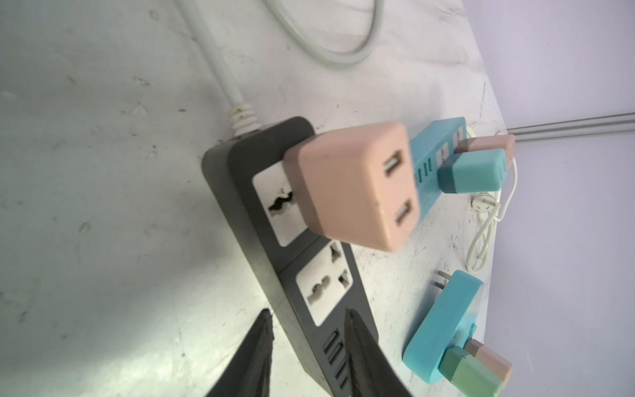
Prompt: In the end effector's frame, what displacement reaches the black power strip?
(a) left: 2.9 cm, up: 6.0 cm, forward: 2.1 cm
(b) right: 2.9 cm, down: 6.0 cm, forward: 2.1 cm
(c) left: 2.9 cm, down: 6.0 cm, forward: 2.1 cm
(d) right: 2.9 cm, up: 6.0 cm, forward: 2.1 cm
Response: a

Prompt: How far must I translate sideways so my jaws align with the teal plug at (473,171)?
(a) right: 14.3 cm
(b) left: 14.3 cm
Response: a

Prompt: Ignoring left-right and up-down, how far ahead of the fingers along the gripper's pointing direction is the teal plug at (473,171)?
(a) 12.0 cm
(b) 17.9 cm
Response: a

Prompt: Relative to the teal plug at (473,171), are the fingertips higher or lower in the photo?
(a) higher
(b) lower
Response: b

